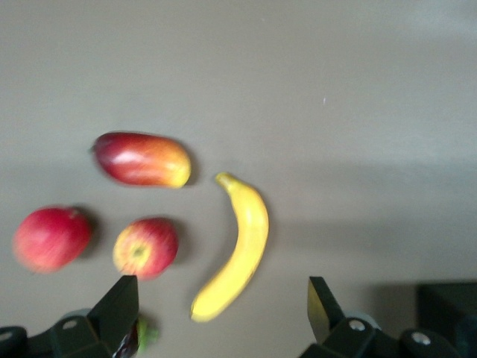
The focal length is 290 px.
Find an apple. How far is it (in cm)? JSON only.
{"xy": [145, 247], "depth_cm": 32.9}
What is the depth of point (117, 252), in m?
0.334
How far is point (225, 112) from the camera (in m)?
0.372
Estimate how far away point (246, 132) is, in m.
0.373
